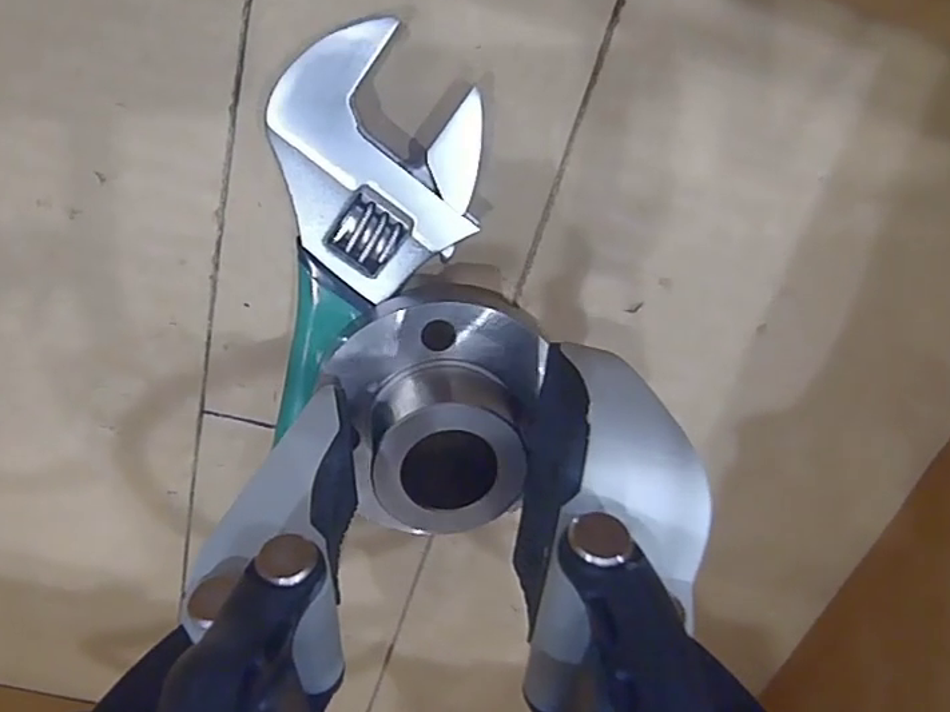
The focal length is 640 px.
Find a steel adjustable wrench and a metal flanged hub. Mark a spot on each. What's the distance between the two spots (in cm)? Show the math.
Steel adjustable wrench: at (377, 213), depth ≈ 12.0 cm
Metal flanged hub: at (442, 374), depth ≈ 11.7 cm
Gap across the image ≈ 3.3 cm
Depth gap = 12.0 - 11.7 = 0.3 cm
Distance = √(gap across the image² + depth gap²) = √(3.3² + 0.3²) = 3.3 cm
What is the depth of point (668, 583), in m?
0.09
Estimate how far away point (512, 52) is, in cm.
11.3
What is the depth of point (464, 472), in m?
0.12
